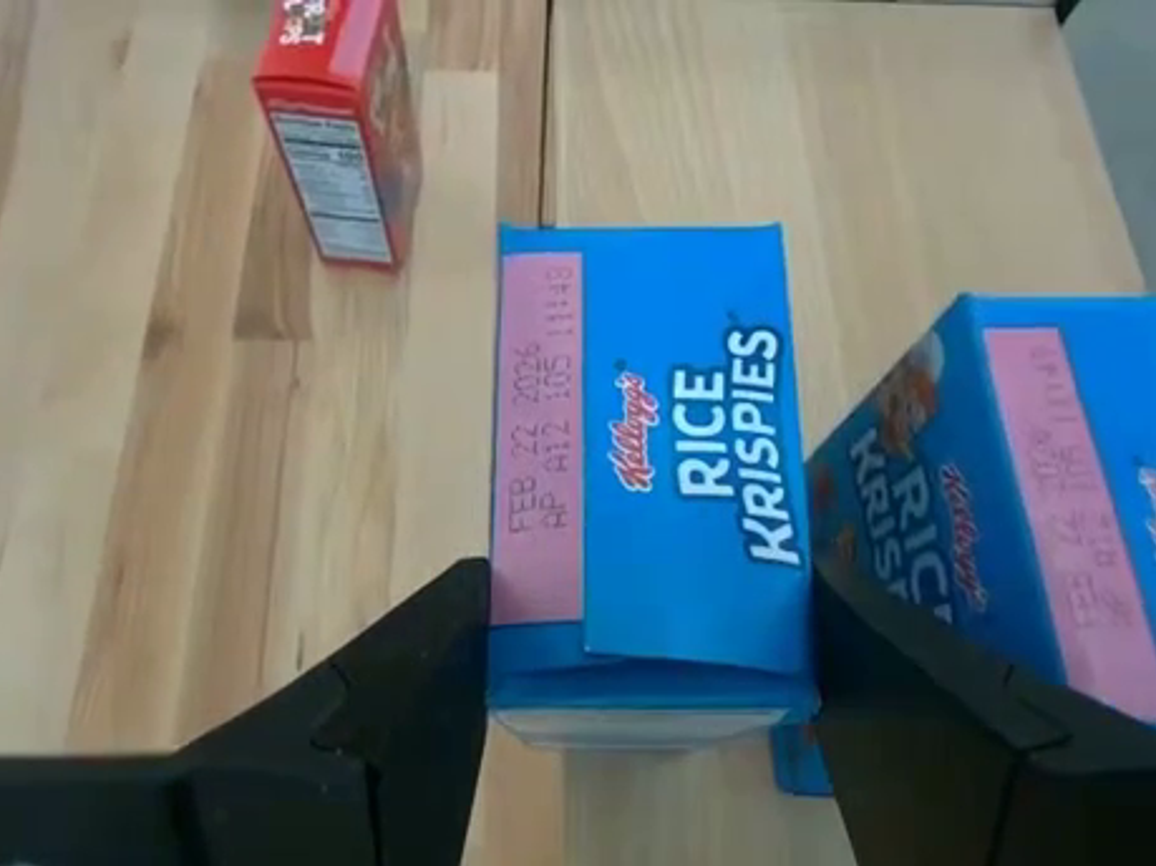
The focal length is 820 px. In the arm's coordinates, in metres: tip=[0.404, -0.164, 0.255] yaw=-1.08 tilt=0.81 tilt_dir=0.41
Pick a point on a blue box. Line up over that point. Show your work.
Blue box: at (646, 466)
Spot straight below the gripper: (640, 597)
Error right in the picture ≈ -0.001 m
Error up in the picture ≈ 0.014 m
Picture right, in the arm's axes = (cos(yaw), sin(yaw)) = (cos(-1.08), sin(-1.08)) = (0.471, -0.882)
Picture up, in the arm's axes = (-sin(yaw), cos(yaw)) = (0.882, 0.471)
Move = error right × picture right + error up × picture up = -0.001 × (0.471, -0.882) + 0.014 × (0.882, 0.471) = (0.012, 0.007) m
Target = tip + move = (0.404, -0.164) + (0.012, 0.007) = (0.416, -0.157) m
Length of the move = √(0.012² + 0.007²) = 0.014 m
Already lined up (within 0.02 m)? 0.014 < 0.02, so yes
